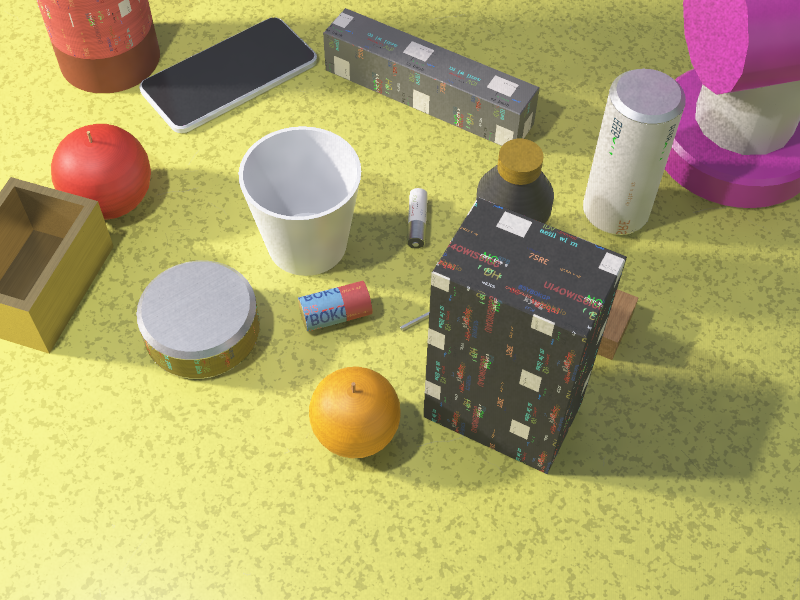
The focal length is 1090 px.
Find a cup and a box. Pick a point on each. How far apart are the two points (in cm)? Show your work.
Cup: pixel (300, 189), depth ≈ 84.3 cm
Box: pixel (430, 78), depth ≈ 89.1 cm
Gap in the image plane ≈ 14.0 cm
Depth gap = 89.1 − 84.3 = 4.8 cm
Total distance = √(gap in the image plane² + depth gap²) = √(14.0² + 4.8²) = 14.8 cm
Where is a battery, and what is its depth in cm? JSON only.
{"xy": [417, 218], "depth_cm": 84.6}
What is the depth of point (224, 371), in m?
0.777
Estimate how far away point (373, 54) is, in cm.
90.5
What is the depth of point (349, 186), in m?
0.809
